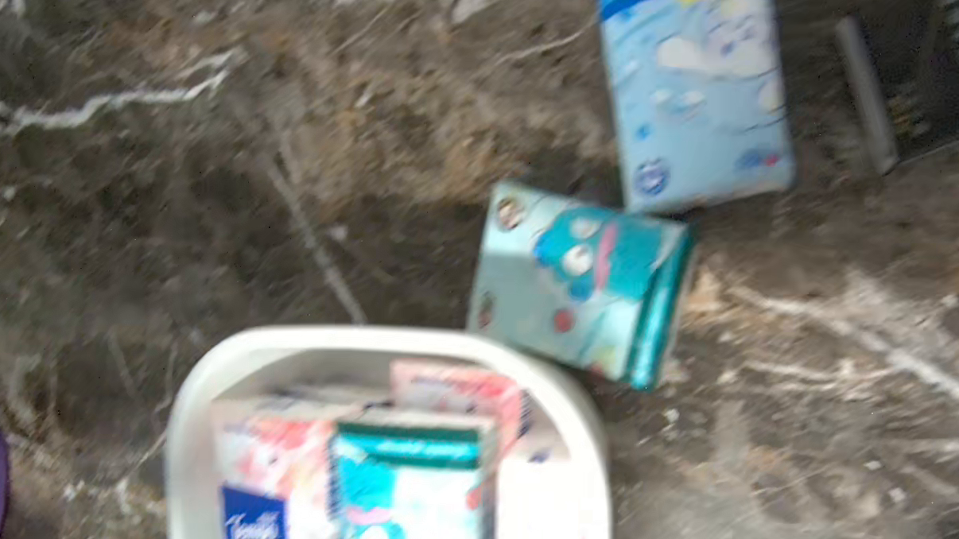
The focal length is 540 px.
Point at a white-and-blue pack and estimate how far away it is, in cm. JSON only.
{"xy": [689, 18], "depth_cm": 16.9}
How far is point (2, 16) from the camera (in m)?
0.291
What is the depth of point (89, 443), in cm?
30.2
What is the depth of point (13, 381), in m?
0.315
